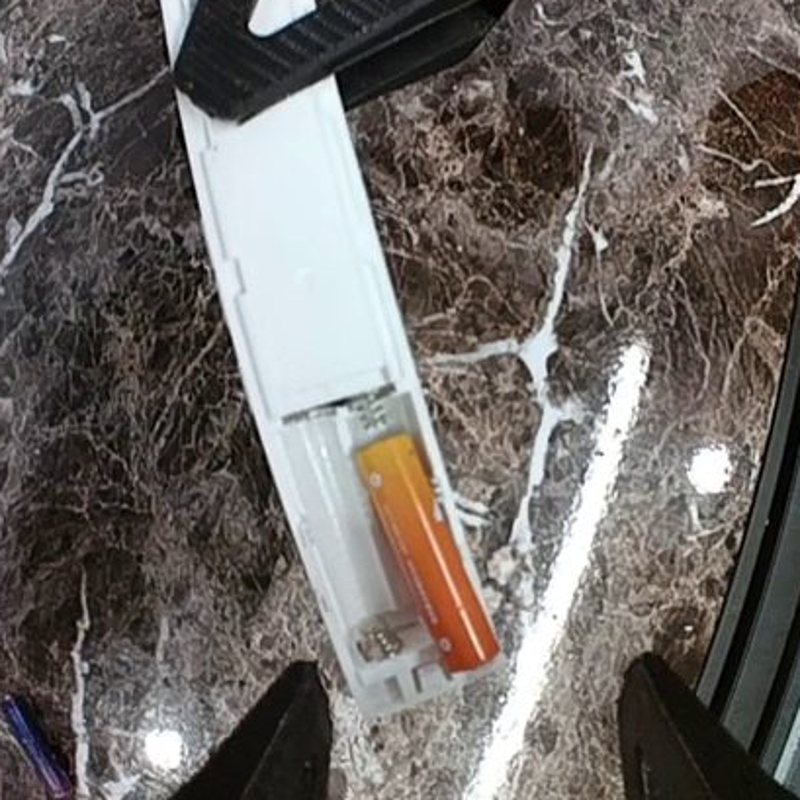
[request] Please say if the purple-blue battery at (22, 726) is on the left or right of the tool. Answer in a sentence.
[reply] In the photo, the purple-blue battery at (22, 726) is found to the left of the gripper.
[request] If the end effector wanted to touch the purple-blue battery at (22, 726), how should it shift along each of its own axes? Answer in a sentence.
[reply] Using the gripper's own axes, the move from the fingertips to the purple-blue battery at (22, 726) is 0.167 m to the left, 0.123 m down and 0.045 m forward.
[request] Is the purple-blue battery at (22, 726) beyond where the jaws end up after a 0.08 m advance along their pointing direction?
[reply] no
